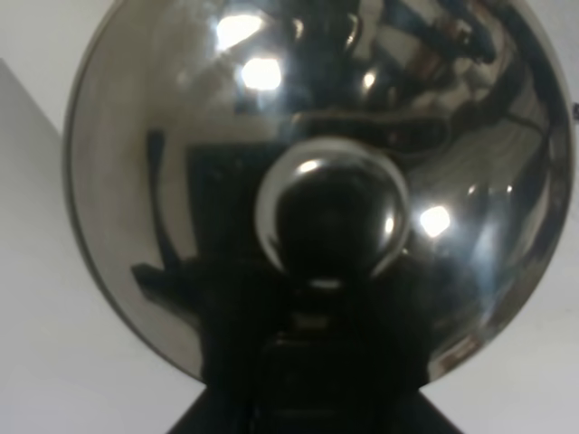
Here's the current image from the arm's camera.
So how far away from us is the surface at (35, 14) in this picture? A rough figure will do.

It's 10 inches away.

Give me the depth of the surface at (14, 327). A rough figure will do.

The surface at (14, 327) sits about 14 inches away.

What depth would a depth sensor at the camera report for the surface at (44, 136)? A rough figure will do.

The surface at (44, 136) sits about 14 inches away.

